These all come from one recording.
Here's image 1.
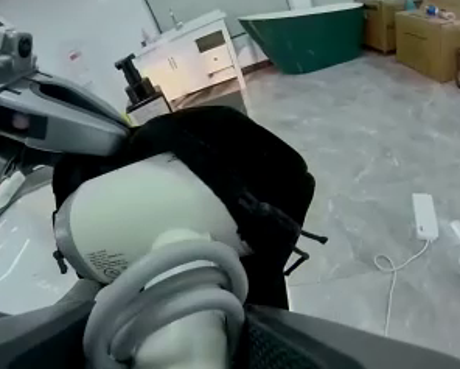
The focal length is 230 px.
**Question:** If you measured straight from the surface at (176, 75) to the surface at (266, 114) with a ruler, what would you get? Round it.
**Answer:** The straight-line distance between the surface at (176, 75) and the surface at (266, 114) is 110 centimeters.

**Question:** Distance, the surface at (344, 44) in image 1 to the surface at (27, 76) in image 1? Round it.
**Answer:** The vector from the surface at (344, 44) in image 1 to the surface at (27, 76) in image 1 has a length of 272 centimeters.

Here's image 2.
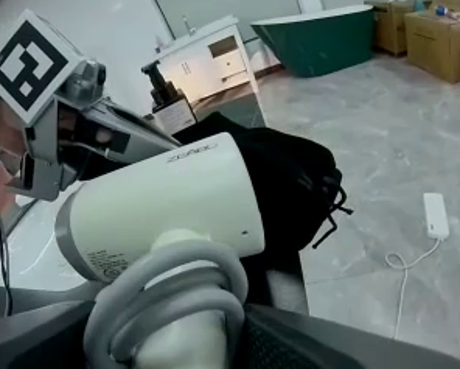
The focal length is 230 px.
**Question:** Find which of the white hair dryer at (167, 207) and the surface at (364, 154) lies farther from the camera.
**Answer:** Checking the white hair dryer at (167, 207) against the surface at (364, 154), the farther from the camera turns out to be the surface at (364, 154).

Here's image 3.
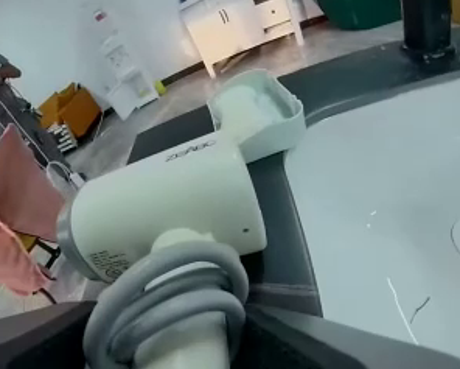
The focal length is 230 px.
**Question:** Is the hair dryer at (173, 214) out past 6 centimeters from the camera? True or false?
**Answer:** true

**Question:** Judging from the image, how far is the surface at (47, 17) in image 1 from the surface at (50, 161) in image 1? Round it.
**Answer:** The direct distance between the surface at (47, 17) in image 1 and the surface at (50, 161) in image 1 works out to 349 centimeters.

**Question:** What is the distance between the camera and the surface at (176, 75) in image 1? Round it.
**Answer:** The distance between the lens and the surface at (176, 75) in image 1 is 233 centimeters.

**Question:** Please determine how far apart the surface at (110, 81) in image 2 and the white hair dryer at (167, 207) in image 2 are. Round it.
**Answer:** In the real scene, the surface at (110, 81) in image 2 and the white hair dryer at (167, 207) in image 2 are separated by 325 centimeters, point to point.

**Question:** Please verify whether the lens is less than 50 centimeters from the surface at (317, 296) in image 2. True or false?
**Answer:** false

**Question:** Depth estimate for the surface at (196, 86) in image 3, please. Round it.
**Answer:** The camera is separated from the surface at (196, 86) in image 3 by 235 centimeters.

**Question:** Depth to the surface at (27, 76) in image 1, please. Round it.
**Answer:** The z-distance from the camera to the surface at (27, 76) in image 1 is 14 centimeters.

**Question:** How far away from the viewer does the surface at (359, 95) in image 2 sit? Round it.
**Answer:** The surface at (359, 95) in image 2 appears at a camera distance of 182 centimeters.

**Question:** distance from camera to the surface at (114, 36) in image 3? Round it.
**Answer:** Looking through the camera, the surface at (114, 36) in image 3 is about 204 centimeters away.

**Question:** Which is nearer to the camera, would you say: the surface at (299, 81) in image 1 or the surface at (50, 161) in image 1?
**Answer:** Measured from the camera, the closer of the surface at (299, 81) in image 1 and the surface at (50, 161) in image 1 is the surface at (50, 161) in image 1.

